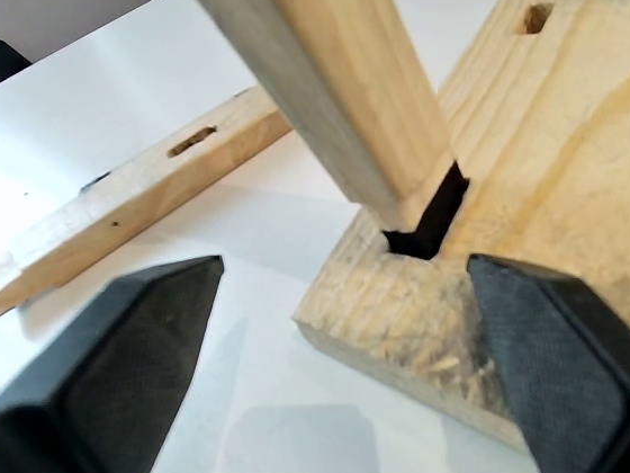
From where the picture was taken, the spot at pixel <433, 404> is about 9.4 centimetres away.
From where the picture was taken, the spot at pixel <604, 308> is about 5.9 centimetres away.
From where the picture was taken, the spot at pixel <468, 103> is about 13.9 centimetres away.
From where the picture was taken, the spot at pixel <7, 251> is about 18.5 centimetres away.
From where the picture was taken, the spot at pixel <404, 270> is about 10.4 centimetres away.
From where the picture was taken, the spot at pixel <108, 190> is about 19.7 centimetres away.
